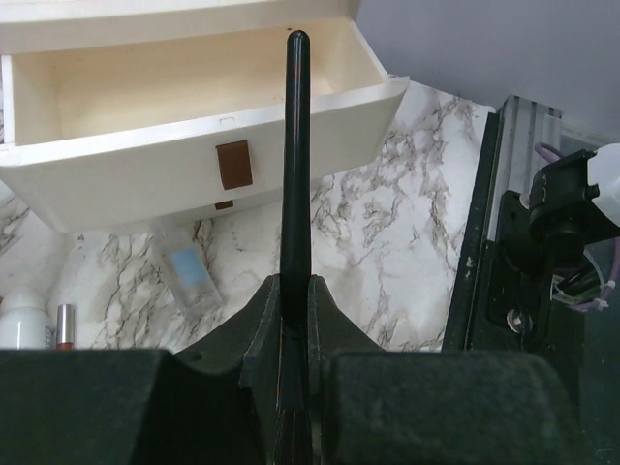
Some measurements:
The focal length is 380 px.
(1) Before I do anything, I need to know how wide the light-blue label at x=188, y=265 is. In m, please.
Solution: roughly 0.025 m
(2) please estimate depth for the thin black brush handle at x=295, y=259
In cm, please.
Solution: roughly 13.8 cm
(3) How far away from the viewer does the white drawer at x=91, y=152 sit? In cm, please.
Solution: roughly 20.9 cm
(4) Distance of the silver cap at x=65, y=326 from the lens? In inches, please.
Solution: roughly 14.4 in
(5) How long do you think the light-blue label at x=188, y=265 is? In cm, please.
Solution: roughly 3.8 cm
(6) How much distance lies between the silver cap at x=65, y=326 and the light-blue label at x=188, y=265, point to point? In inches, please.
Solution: roughly 5.2 in
